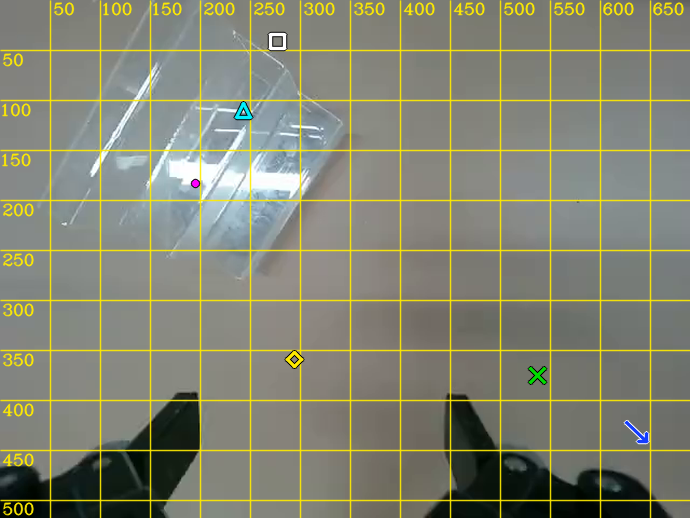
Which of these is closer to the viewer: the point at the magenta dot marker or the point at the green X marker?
the point at the magenta dot marker

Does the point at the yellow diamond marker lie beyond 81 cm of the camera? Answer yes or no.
no

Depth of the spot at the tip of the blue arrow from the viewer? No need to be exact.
63 cm

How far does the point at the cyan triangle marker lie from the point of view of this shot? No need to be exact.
48 cm

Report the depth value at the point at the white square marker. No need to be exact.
56 cm

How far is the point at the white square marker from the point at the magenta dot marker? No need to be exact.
24 cm

